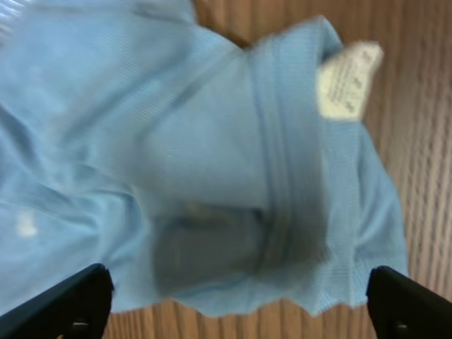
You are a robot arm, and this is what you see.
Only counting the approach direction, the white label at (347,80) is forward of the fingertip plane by 1.8 inches.
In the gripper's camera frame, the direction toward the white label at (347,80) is up.
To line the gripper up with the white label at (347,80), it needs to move 1.6 inches to the right.
